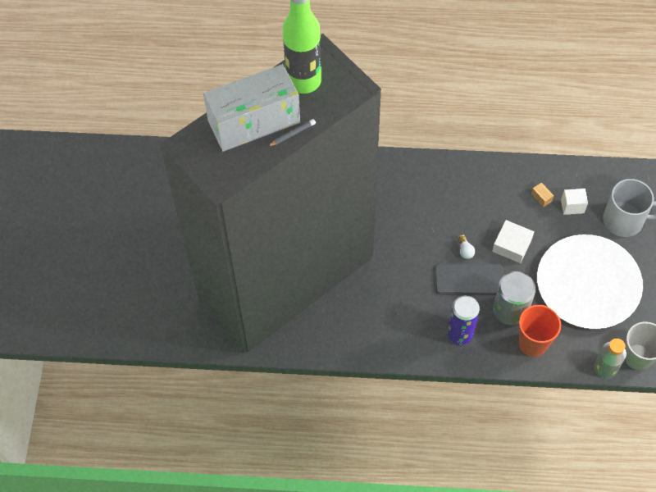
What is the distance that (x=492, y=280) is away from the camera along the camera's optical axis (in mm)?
2512

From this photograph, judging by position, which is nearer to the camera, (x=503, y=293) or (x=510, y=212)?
(x=503, y=293)

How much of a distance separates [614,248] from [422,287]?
1.372 feet

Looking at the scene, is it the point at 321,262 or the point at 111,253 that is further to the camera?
the point at 111,253

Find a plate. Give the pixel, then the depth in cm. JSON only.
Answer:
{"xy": [589, 281], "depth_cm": 251.3}

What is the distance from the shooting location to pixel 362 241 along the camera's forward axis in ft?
8.016

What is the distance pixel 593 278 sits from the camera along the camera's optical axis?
2.516 metres

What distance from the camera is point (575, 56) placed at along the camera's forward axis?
3.861 metres

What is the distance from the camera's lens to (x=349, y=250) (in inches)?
95.65

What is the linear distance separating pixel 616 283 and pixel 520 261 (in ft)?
0.674

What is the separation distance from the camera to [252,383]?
3.344 m

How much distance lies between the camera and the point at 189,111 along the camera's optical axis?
3779 mm

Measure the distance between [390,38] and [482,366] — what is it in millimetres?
1747

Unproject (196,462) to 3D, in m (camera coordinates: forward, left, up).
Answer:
(3.237, 0.358, -0.590)

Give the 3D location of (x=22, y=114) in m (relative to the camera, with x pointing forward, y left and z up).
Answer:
(3.780, 0.970, 0.418)

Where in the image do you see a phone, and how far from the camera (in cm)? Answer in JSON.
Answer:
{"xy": [467, 279], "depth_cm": 251.4}

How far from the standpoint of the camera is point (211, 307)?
2440 mm

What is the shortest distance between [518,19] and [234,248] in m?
2.171

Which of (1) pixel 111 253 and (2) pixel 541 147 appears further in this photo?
(2) pixel 541 147
